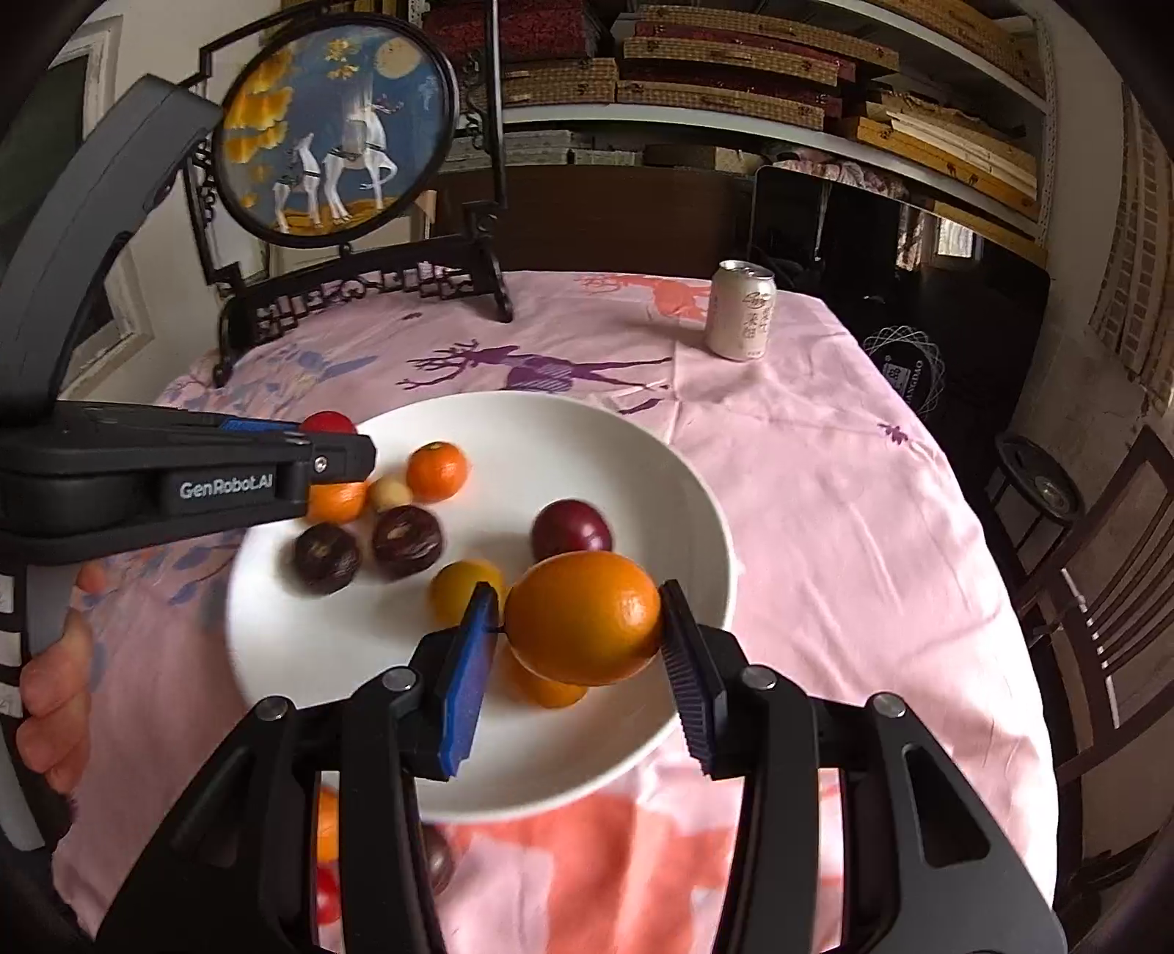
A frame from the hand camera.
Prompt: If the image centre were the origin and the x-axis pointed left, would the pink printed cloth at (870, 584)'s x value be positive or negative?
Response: negative

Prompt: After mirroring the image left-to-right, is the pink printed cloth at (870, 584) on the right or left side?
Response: left

